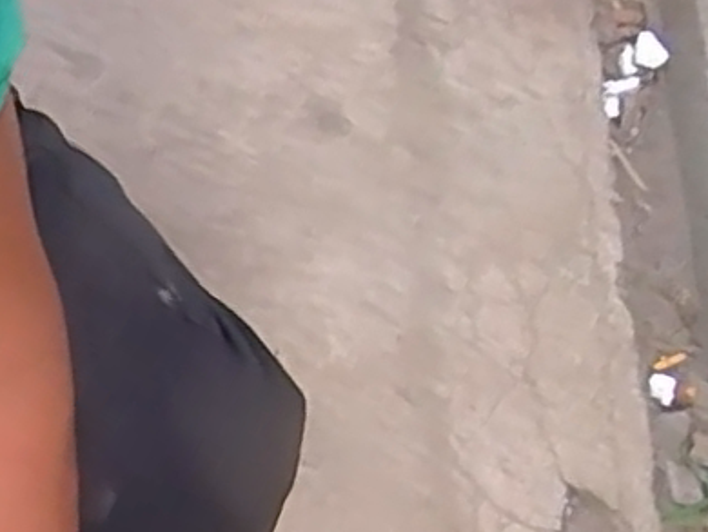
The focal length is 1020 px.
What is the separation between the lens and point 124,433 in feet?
1.292

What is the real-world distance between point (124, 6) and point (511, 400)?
0.422 m

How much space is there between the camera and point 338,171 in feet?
2.543

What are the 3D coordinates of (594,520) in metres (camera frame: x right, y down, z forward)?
(0.166, 0.179, 0.729)

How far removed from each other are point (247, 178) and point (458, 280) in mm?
175

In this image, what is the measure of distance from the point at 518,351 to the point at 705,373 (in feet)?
0.525

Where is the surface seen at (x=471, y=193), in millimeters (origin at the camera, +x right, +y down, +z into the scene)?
(86, -54, 781)

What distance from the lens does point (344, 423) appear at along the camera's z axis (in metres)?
0.729

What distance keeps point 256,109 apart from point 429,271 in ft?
0.600

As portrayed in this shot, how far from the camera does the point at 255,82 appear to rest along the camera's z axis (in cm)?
79.3

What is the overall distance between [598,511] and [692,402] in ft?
0.412

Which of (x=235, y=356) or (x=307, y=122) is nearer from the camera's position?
(x=235, y=356)

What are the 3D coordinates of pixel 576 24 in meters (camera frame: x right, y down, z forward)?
(0.173, -0.191, 0.834)

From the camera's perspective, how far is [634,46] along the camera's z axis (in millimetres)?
887

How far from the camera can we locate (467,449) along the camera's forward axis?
2.387 feet

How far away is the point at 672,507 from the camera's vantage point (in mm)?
771

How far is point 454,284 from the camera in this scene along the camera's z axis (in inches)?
29.90

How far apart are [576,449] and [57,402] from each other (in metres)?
0.485

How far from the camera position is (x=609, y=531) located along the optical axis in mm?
731
